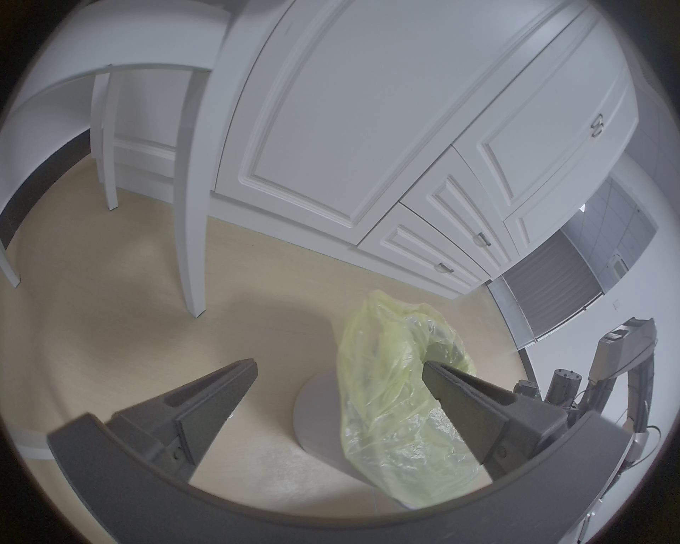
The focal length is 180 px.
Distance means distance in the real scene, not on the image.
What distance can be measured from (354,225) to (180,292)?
0.43 m

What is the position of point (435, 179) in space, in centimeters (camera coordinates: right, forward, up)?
(22.8, 38.0, 22.4)

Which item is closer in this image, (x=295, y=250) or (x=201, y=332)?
(x=201, y=332)

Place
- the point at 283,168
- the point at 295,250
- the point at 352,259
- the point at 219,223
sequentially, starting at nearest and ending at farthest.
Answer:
the point at 283,168
the point at 219,223
the point at 295,250
the point at 352,259

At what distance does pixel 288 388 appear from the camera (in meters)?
0.30

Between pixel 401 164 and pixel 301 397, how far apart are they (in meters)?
0.51

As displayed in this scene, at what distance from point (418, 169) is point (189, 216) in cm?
42.8

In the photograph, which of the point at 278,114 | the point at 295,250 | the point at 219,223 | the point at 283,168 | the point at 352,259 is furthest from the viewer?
the point at 352,259

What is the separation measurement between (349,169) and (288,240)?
262 millimetres

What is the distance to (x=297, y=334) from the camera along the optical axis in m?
0.38

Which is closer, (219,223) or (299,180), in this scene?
(299,180)

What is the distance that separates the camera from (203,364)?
0.24m

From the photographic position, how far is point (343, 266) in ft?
1.96

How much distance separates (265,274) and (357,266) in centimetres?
32.6

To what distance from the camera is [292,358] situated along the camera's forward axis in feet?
1.11

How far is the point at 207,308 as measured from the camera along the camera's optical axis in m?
0.30

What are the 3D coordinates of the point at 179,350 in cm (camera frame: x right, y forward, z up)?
(-26.6, 22.9, -12.8)

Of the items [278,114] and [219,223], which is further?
[219,223]

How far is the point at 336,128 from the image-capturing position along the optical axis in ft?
0.94

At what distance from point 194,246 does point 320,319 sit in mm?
319

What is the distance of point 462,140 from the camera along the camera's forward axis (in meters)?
0.30

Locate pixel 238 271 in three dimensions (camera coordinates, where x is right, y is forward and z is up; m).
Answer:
(-0.226, 0.379, 0.003)

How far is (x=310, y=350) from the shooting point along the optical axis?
1.211 ft
